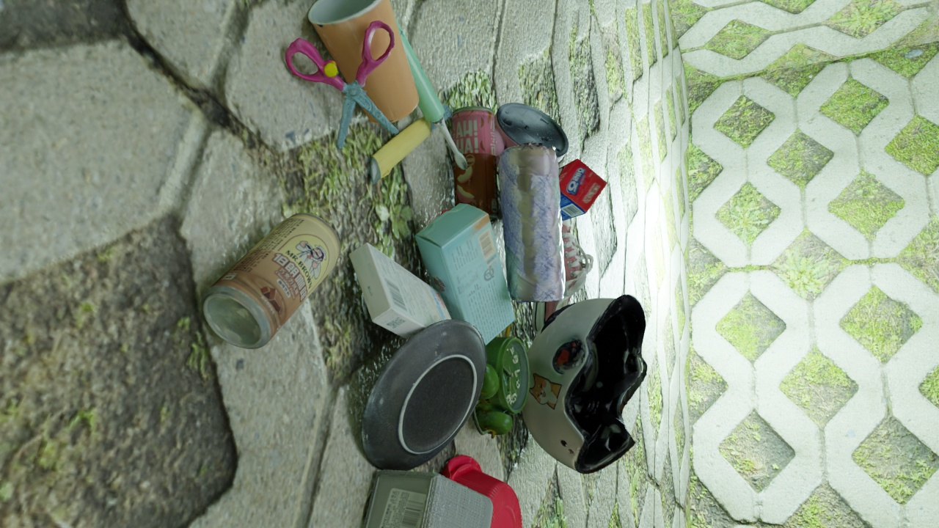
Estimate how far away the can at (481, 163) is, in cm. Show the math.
Edges: (485, 108), (493, 219)
Actual span across the view ≈ 14.8 cm
Apparent span = sqrt((493 - 485)^2 + (219 - 108)^2) = 111 px
Focal length ≈ 670 px
Depth = focal length * actual span / apparent span = 670 * 14.8 / 111 = 89.3 cm
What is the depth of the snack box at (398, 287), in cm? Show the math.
Edges: (351, 252), (449, 320)
Actual span across the view ≈ 12.4 cm
Apparent span = sqrt((449 - 351)^2 + (320 - 252)^2) = 119 px
Depth = focal length * actual span / apparent span = 670 * 12.4 / 119 = 69.8 cm
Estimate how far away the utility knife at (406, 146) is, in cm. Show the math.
Edges: (372, 183), (435, 124)
Actual span across the view ≈ 10.1 cm
Apparent span = sqrt((435 - 372)^2 + (183 - 124)^2) = 86 px
Depth = focal length * actual span / apparent span = 670 * 10.1 / 86 = 78.7 cm
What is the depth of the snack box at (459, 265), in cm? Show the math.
Edges: (447, 210), (489, 342)
Actual span across the view ≈ 16.6 cm
Apparent span = sqrt((489 - 447)^2 + (342 - 210)^2) = 139 px
Depth = focal length * actual span / apparent span = 670 * 16.6 / 139 = 80.0 cm
